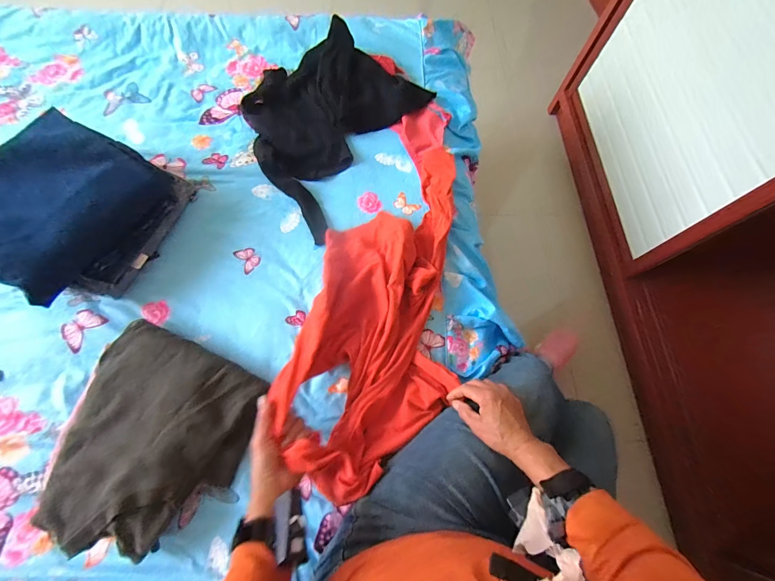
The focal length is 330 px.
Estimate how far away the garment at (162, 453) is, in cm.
50.6
